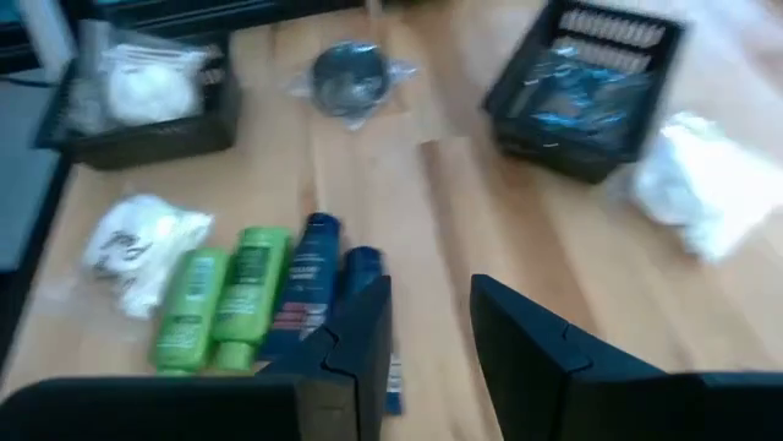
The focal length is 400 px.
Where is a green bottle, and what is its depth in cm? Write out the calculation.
Pixel: (197, 283)
Edges: (166, 306), (212, 316)
Size in pixels = sqrt((212 - 166)^2 + (316 - 306)^2) = 47 px
Actual size ≈ 3.2 cm
Depth = focal length * actual size / size in pixels = 400 * 3.2 / 47 = 27.2 cm
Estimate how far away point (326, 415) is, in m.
0.043
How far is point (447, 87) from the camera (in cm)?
37.1
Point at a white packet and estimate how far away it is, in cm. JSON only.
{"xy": [144, 233], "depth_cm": 28.8}
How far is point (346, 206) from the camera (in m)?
0.315
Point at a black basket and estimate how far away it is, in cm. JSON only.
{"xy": [627, 42], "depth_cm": 33.4}
